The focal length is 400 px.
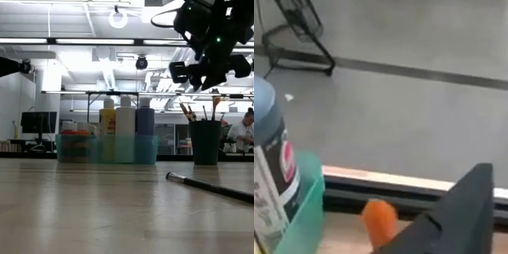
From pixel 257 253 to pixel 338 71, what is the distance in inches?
66.16

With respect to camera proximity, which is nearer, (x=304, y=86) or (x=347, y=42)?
(x=304, y=86)

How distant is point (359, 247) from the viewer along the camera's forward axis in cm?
31.9

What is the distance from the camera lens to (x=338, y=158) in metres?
1.523

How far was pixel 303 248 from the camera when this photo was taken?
0.292 metres

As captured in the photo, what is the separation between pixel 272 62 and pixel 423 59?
0.662 meters

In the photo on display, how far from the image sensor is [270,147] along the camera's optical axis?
23.6cm

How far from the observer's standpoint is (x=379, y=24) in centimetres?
218.5

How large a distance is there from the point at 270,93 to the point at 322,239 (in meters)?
0.137

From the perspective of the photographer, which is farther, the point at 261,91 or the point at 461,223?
the point at 261,91

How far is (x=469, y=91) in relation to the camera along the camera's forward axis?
1.759m

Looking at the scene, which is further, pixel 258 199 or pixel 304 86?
pixel 304 86

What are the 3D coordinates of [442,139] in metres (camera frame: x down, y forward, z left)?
(0.051, 1.555, -0.237)

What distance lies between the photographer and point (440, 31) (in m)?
2.128

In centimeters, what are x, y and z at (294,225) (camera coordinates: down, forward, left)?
(5.9, 26.6, 4.8)

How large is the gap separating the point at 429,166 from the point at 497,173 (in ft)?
0.812

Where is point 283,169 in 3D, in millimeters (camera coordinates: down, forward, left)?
(24, 252, 52)

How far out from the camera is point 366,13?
2.275 meters

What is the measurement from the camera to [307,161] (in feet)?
0.966

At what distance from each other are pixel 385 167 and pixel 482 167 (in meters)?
1.386

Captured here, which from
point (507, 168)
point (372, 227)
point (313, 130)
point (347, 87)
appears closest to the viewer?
point (372, 227)

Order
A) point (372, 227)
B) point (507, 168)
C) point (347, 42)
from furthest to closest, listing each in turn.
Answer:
1. point (347, 42)
2. point (507, 168)
3. point (372, 227)

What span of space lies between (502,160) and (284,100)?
89.7cm
